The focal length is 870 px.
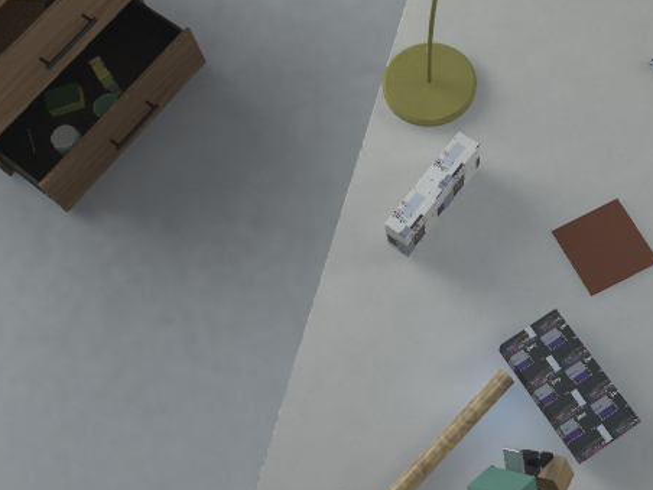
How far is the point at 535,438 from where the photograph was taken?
1140 mm

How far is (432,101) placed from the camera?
1.311 meters

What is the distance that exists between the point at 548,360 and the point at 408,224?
0.849ft

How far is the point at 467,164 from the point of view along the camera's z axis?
1.207 m

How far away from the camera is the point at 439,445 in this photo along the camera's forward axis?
3.702ft

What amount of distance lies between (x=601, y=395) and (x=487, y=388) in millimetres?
147

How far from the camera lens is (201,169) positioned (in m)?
2.168

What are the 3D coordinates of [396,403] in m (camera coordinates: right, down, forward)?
(0.095, 0.215, 1.180)

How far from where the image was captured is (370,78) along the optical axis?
2.197 m

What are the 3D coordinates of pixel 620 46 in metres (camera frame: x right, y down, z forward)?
(0.460, -0.309, 1.322)

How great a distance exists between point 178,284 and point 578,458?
119.1 centimetres

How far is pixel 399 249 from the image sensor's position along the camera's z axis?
1.240 metres

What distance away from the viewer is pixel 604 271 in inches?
47.26

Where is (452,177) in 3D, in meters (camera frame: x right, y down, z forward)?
(0.176, -0.094, 1.194)

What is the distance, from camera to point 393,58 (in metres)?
1.349
